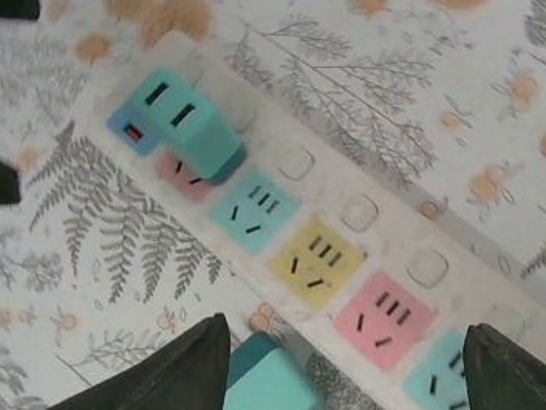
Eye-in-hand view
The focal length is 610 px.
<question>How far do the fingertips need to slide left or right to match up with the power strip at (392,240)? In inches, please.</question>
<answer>Right by 0.8 inches</answer>
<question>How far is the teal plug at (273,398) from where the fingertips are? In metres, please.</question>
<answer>0.137 metres</answer>
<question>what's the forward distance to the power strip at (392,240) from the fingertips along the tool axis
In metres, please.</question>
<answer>0.105 metres</answer>
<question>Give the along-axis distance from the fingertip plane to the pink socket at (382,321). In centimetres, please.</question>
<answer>7.2 centimetres</answer>
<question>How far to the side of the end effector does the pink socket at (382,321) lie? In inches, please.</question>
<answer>Right by 0.6 inches</answer>
